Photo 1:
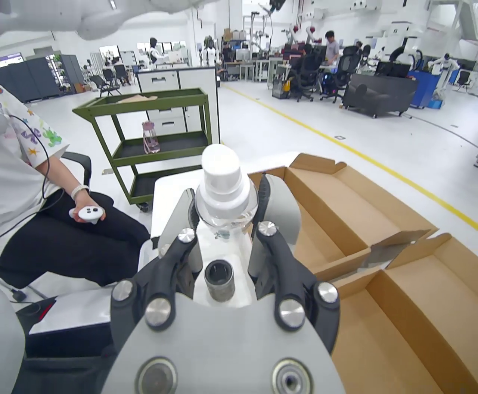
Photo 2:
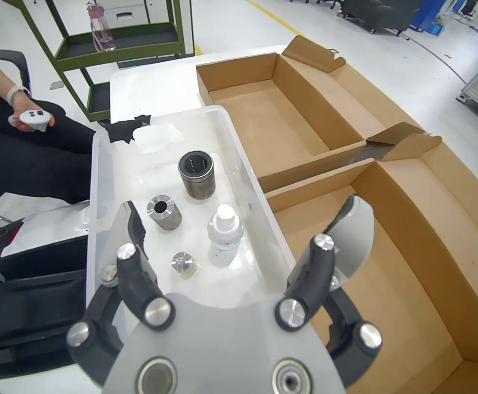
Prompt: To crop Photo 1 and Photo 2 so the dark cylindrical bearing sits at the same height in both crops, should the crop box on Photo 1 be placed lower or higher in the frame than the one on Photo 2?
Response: lower

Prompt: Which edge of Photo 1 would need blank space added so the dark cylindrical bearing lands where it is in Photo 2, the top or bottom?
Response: bottom

